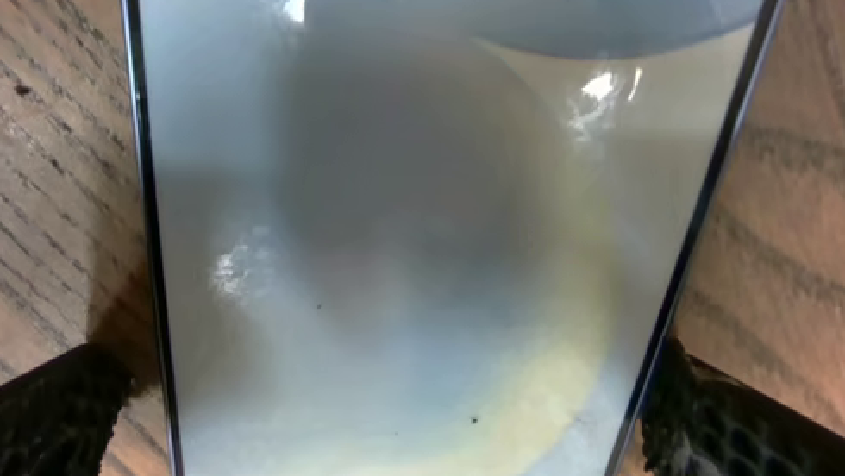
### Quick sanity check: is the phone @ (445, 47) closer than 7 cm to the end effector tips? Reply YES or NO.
YES.

